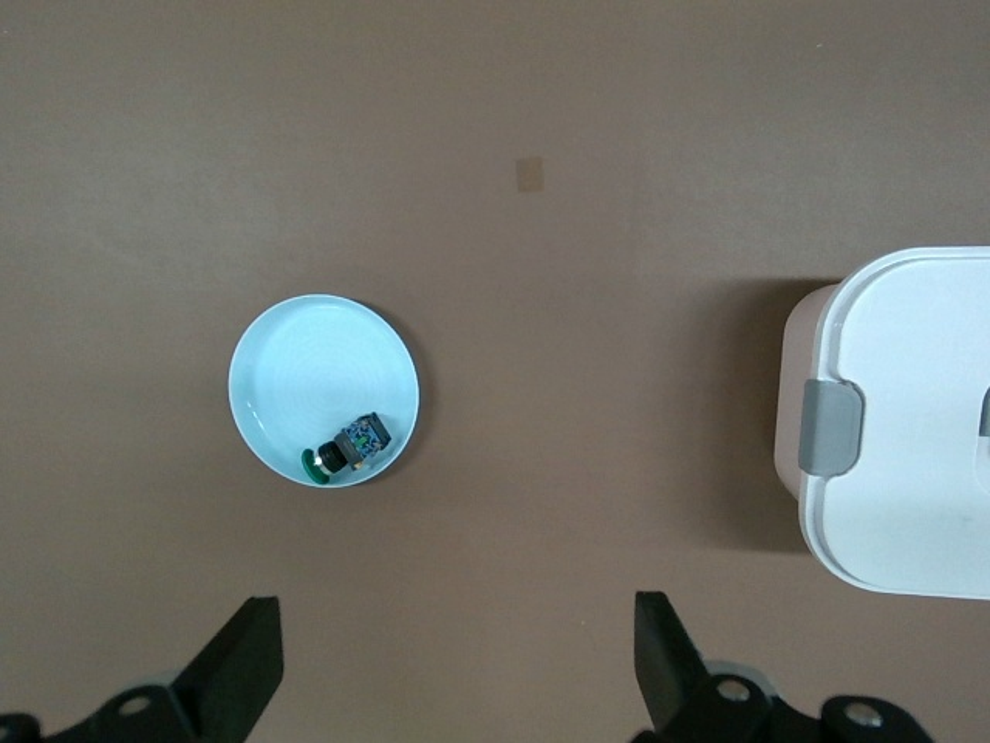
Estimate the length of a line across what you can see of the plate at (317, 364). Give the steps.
True span: about 18.6 cm
Opposite edges: (229, 391), (418, 391)
Apparent span = 418 - 229 = 189 px
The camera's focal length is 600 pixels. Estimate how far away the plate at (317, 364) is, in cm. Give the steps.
Distance = focal length * true span / apparent span = 600 * 18.6 / 189 = 59.0 cm
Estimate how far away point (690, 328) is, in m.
0.548
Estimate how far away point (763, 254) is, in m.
0.533
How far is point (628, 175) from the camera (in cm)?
53.4
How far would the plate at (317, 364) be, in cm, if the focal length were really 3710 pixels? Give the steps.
Distance = focal length * true span / apparent span = 3710 * 18.6 / 189 = 365.1 cm
